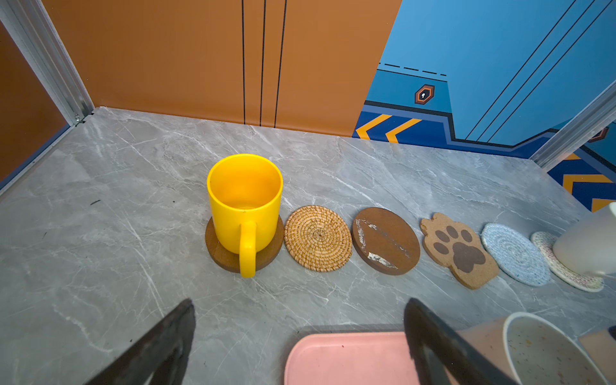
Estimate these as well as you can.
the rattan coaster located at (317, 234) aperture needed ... 0.104 metres
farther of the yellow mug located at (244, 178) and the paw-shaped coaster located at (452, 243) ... the paw-shaped coaster
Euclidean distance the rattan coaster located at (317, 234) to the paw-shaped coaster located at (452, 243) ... 0.232 metres
